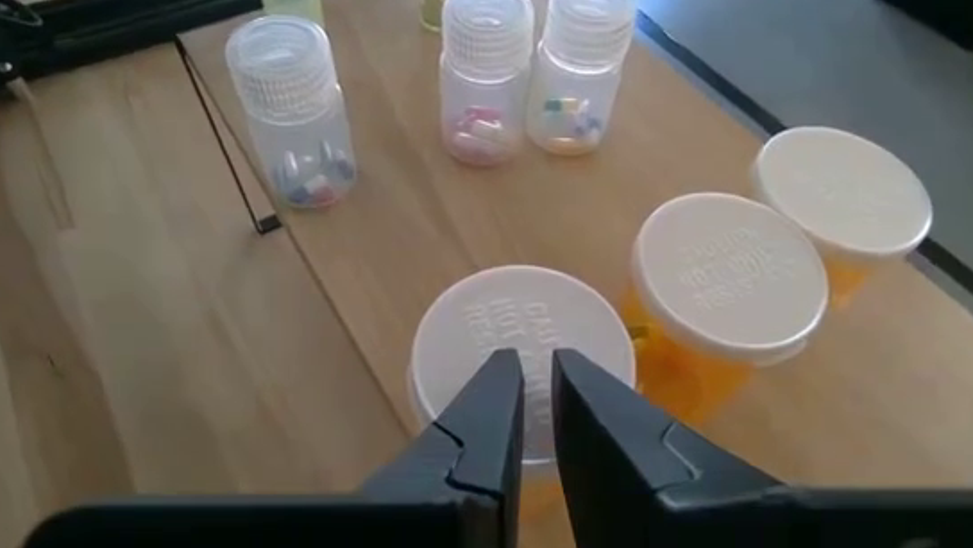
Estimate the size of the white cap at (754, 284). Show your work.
Real span ≈ 4.5 cm
Endpoints: (635, 244), (823, 307)
Span in the image = √((823 − 635)² + (307 − 244)²) = 198 px
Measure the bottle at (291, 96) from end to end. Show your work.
Real span ≈ 6.7 cm
Endpoints: (267, 17), (324, 204)
Span in the image = √((324 − 267)² + (204 − 17)²) = 195 px
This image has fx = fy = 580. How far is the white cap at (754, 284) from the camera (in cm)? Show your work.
Distance = focal length × real span / span in the image = 580 × 4.5 / 198 = 13.2 cm
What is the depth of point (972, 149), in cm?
180.5
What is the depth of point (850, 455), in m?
0.18
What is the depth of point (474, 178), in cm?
24.3
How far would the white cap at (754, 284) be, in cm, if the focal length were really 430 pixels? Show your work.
Distance = focal length × real span / span in the image = 430 × 4.5 / 198 = 9.8 cm
